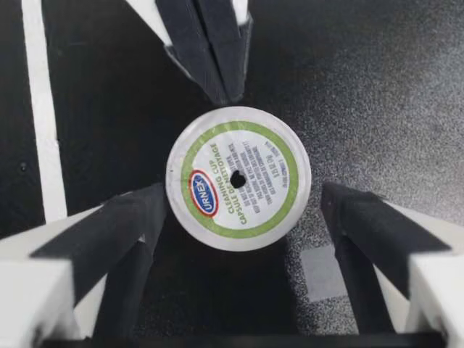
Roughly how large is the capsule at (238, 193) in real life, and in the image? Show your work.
True span ≈ 4.9 cm
Endpoints: (238, 106), (238, 251)
Span in pixels = 251 - 106 = 145 px
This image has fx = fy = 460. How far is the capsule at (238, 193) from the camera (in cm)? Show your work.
Distance = focal length × true span / span in pixels = 460 × 4.9 / 145 = 15.5 cm
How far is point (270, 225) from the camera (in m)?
0.15
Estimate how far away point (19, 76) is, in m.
0.20
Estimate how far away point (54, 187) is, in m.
0.19
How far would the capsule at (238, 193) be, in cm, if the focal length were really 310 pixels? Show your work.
Distance = focal length × true span / span in pixels = 310 × 4.9 / 145 = 10.5 cm
